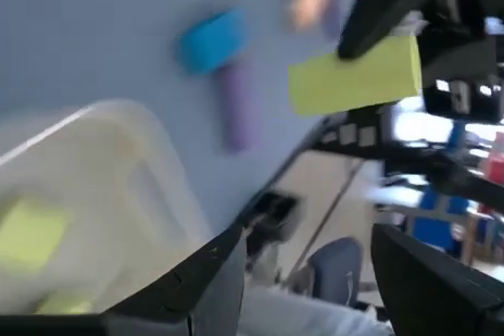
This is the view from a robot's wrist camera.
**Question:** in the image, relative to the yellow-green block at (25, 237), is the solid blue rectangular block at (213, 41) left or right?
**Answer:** right

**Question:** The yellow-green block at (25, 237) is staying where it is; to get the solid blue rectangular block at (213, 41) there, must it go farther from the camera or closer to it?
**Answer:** closer

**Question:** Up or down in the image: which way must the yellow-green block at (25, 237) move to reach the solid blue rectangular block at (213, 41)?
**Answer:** up

